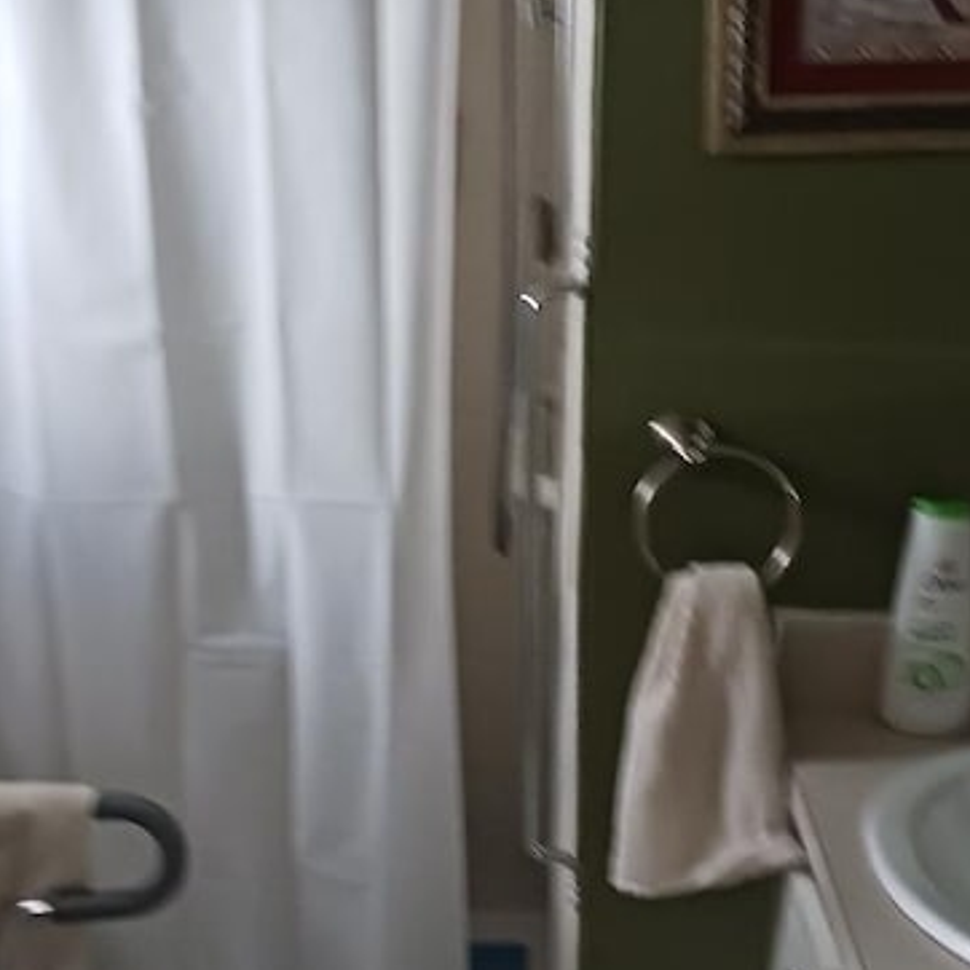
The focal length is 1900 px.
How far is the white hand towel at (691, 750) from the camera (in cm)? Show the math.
Opposite edges: (675, 571), (712, 890)
Actual size: about 29.8 cm
Apparent size = sqrt((712 - 675)^2 + (890 - 571)^2) = 321 px
Depth = focal length * actual size / apparent size = 1900 * 29.8 / 321 = 176.4 cm
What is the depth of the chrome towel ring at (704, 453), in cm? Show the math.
Opposite edges: (661, 415), (661, 581)
Actual size: about 15.6 cm
Apparent size = 581 - 415 = 166 px
Depth = focal length * actual size / apparent size = 1900 * 15.6 / 166 = 178.6 cm
